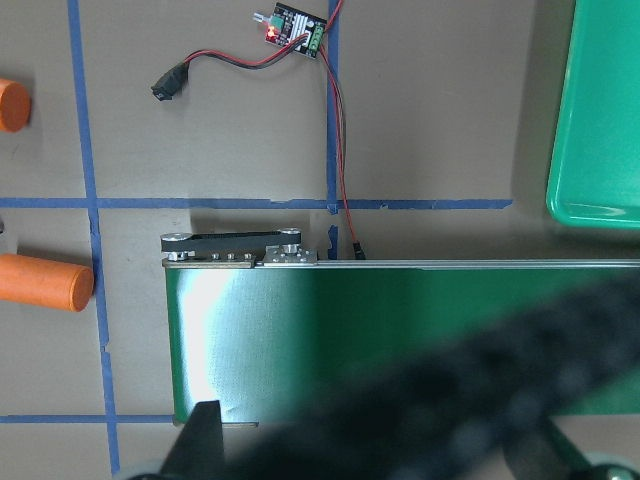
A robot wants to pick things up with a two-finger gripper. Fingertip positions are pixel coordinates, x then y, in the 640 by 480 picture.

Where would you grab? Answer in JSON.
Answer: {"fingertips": [[157, 46], [181, 121]]}

